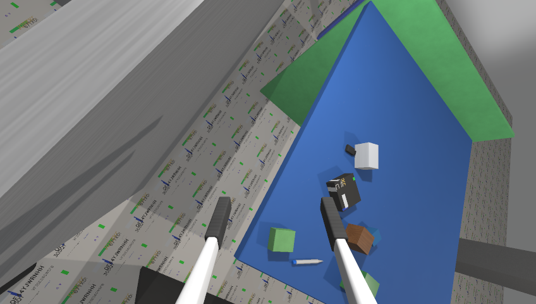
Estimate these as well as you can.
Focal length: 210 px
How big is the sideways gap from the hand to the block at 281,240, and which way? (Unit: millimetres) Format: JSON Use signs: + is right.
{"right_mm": 18}

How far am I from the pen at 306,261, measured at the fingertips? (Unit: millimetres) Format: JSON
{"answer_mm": 417}

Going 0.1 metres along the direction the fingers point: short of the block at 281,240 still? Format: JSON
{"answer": true}

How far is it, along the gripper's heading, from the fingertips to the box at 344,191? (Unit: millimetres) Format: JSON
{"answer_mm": 333}

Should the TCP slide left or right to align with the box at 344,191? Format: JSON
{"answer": "right"}

